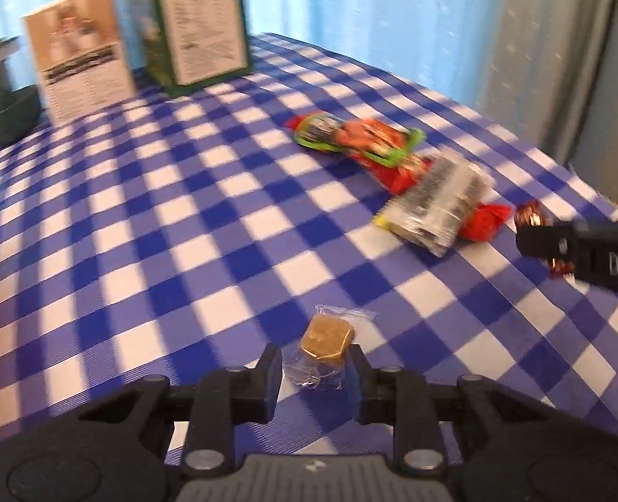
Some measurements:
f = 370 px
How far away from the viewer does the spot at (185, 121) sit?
~396 millimeters
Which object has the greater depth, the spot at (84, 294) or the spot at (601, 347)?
the spot at (84, 294)
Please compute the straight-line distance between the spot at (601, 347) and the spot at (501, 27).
~1077 millimeters
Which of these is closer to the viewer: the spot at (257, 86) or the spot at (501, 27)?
the spot at (257, 86)
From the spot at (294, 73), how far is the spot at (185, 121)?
~178 millimeters
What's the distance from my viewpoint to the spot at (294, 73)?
~481 millimeters
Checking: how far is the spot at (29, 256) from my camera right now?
~260 millimeters
